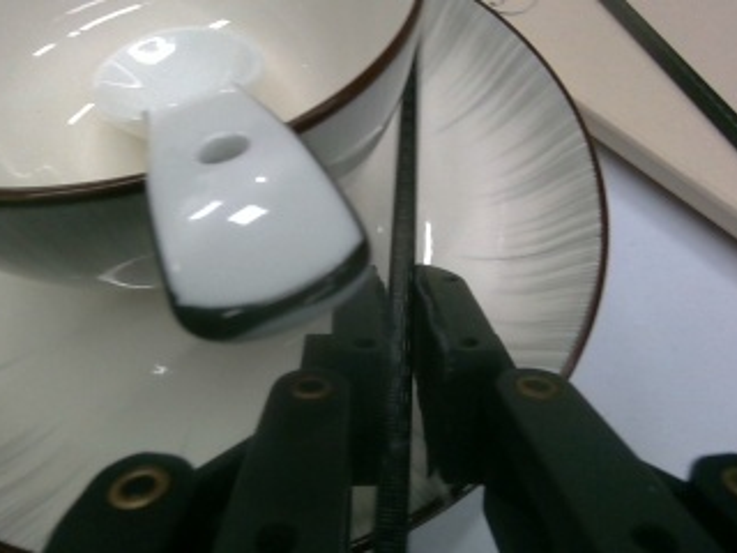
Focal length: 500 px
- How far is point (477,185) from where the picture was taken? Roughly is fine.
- 15 cm
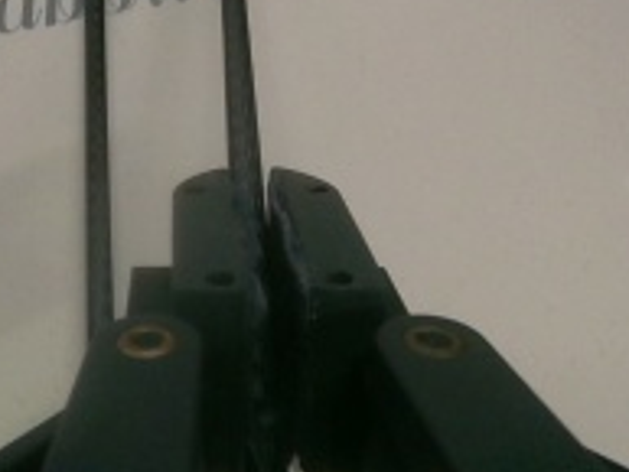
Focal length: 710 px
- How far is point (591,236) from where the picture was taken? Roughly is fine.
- 21 cm
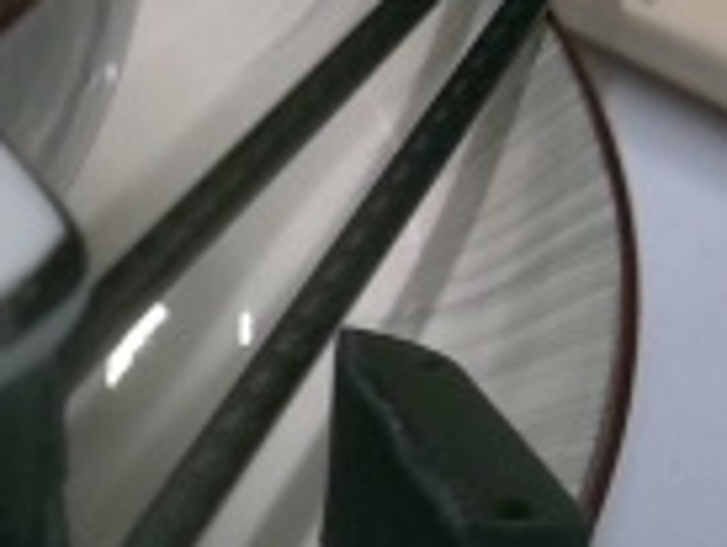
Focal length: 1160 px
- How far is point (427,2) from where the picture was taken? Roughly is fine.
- 16 cm
